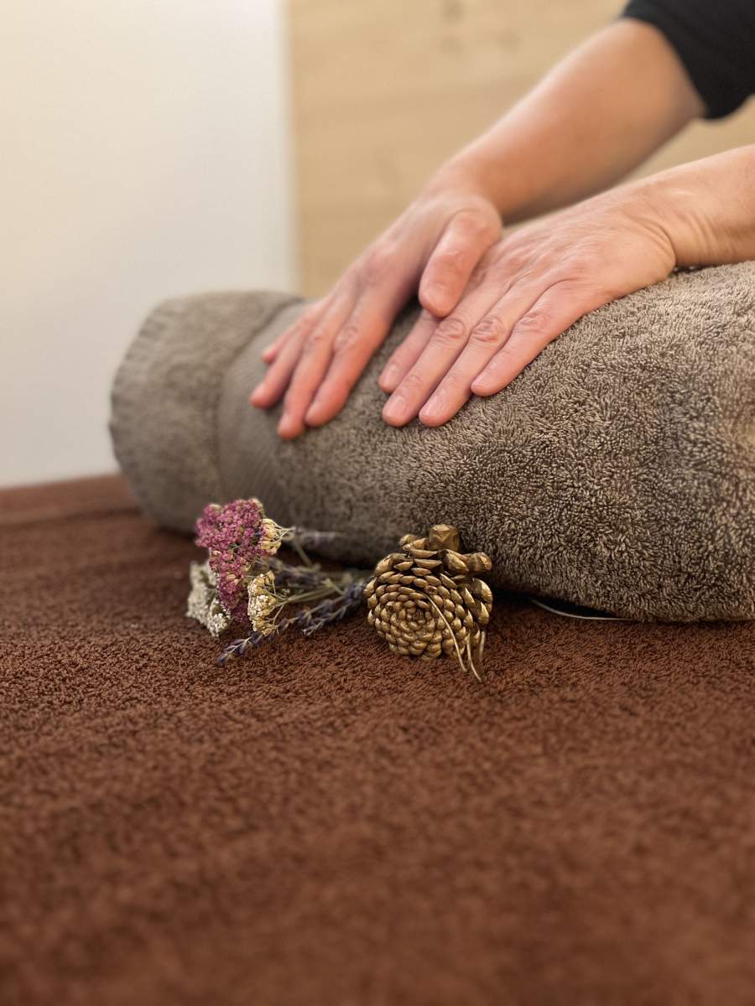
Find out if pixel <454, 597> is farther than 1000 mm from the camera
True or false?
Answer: False.
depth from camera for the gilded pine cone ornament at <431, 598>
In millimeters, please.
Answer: 494 mm.
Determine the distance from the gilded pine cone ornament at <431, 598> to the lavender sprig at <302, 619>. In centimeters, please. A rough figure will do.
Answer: 6 cm.
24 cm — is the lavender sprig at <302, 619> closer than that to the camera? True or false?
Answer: False.
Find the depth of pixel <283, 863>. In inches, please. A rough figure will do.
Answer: 16 in.
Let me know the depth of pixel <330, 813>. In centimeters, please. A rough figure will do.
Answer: 41 cm.
